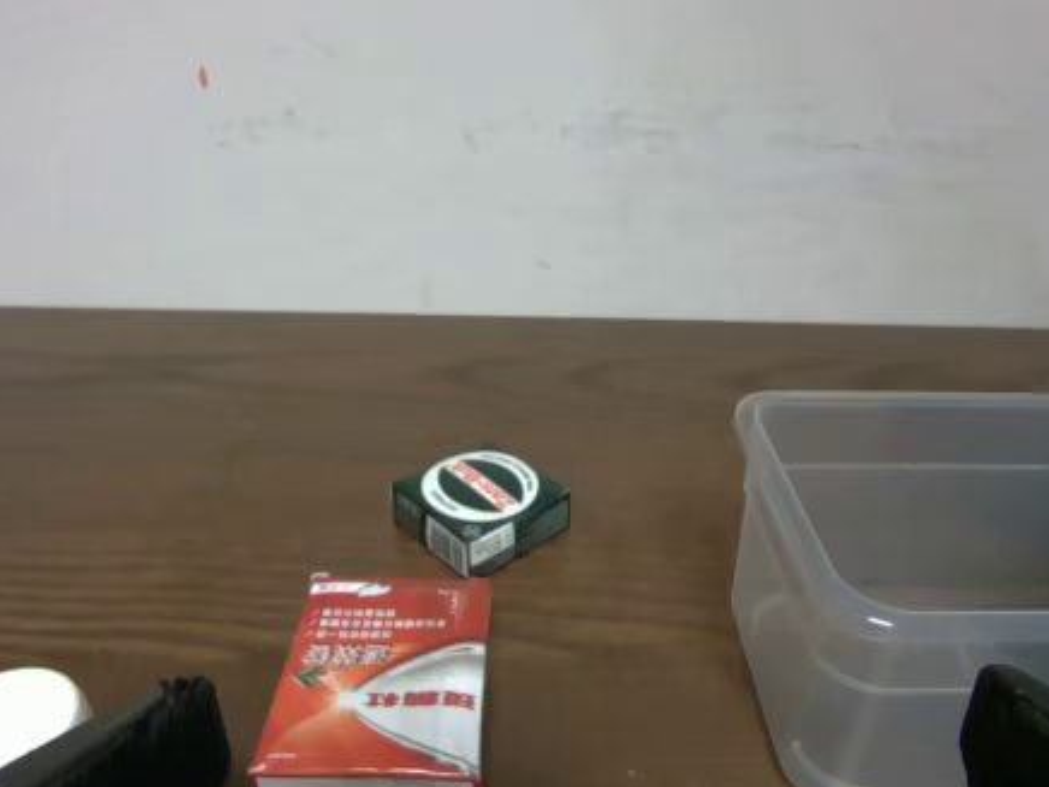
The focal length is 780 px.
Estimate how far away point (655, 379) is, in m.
0.54
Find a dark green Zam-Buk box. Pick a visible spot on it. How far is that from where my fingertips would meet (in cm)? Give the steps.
Where the fingertips would meet: pixel (570, 712), depth ≈ 9.5 cm
Dark green Zam-Buk box: pixel (482, 506), depth ≈ 36.3 cm
Ahead = object depth - fingertip depth = 36.3 - 9.5 = 26.8 cm
Right of the fingertips ≈ -4.4 cm
Down from the fingertips ≈ -0.1 cm
Distance = √(ahead² + right² + down²) = √(26.8² + (-4.4)² + (-0.1)²) = 27.2 cm
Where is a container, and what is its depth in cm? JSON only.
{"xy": [937, 501], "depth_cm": 33.7}
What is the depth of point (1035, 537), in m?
0.35
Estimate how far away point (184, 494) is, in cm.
40.2
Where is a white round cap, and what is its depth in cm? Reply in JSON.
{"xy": [22, 706], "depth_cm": 16.2}
